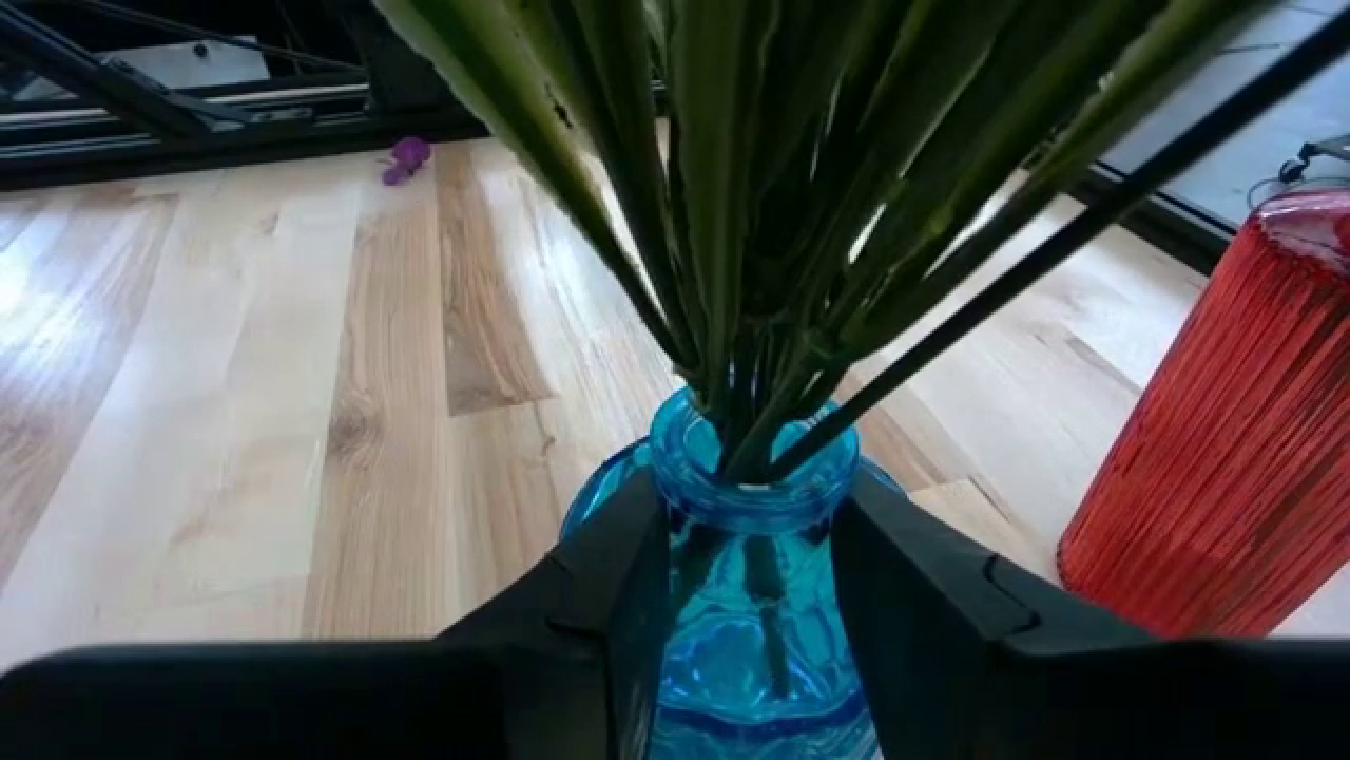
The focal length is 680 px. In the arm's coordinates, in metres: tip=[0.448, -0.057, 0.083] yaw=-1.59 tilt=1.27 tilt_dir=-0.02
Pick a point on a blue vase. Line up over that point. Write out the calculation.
Blue vase: at (743, 571)
Spot straight below the gripper: (734, 758)
Gap right in the image: about -0.002 m
Gap up in the image: about -0.015 m (measured in the arm's xy plane; from this camera angle, the point appears above the landing spot)
Image right, in the arm's axes = (cos(yaw), sin(yaw)) = (cos(-1.59), sin(-1.59)) = (-0.019, -1.000)
Image up, in the arm's axes = (-sin(yaw), cos(yaw)) = (1.000, -0.019)
Move = gap right * image right + gap up * image up = -0.002 * (-0.019, -1.000) + (-0.015) * (1.000, -0.019) = (-0.015, 0.002) m
New position = tip + move = (0.448, -0.057) + (-0.015, 0.002) = (0.433, -0.055) m
Distance to move = sqrt((-0.015)^2 + 0.002^2) = 0.015 m
Lined up to begin with (within 0.02 m)? 0.015 < 0.02, so yes
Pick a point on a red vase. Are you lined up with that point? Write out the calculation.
Red vase: at (1224, 425)
Spot straight below the gripper: (734, 758)
Gap right in the image: about 0.106 m
Gap up in the image: about 0.035 m
Image right, in the arm's axes = (cos(yaw), sin(yaw)) = (cos(-1.59), sin(-1.59)) = (-0.019, -1.000)
Image up, in the arm's axes = (-sin(yaw), cos(yaw)) = (1.000, -0.019)
Move = gap right * image right + gap up * image up = 0.106 * (-0.019, -1.000) + 0.035 * (1.000, -0.019) = (0.033, -0.107) m
New position = tip + move = (0.448, -0.057) + (0.033, -0.107) = (0.481, -0.164) m
Distance to move = sqrt(0.033^2 + (-0.107)^2) = 0.112 m
Lined up (within 0.02 m)? 0.112 >= 0.02, so no
